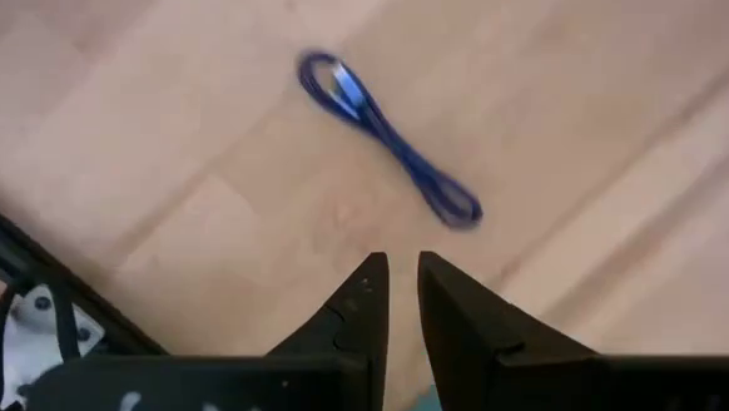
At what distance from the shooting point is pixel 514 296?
31.8 cm

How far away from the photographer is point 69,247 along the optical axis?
0.909ft

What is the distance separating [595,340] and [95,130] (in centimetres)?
40.7

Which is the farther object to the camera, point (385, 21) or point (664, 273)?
point (664, 273)

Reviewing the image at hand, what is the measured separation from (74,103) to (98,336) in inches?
5.97

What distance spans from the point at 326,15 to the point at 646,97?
0.24 m

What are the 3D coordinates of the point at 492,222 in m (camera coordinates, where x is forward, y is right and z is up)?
(0.304, 0.096, -0.013)

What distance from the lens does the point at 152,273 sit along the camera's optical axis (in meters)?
0.29

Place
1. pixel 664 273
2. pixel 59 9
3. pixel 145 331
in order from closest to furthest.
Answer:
pixel 59 9 < pixel 145 331 < pixel 664 273

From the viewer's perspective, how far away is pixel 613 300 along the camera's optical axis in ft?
1.07

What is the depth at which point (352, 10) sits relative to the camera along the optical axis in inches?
10.39

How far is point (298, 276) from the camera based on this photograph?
0.30 meters

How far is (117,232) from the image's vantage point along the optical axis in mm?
278

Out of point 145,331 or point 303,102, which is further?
point 145,331

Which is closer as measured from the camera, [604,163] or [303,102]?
[303,102]

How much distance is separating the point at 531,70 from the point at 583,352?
0.875 ft

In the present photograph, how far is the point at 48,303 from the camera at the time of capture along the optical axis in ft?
0.86

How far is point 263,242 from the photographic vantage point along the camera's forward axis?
290mm

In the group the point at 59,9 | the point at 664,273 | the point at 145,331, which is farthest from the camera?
the point at 664,273

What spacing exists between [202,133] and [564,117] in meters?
0.25

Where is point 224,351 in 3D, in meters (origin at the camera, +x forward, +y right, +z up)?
(0.304, -0.105, -0.110)

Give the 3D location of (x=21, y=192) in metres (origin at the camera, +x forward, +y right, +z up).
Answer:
(0.266, -0.228, 0.009)

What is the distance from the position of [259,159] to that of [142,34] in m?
0.11
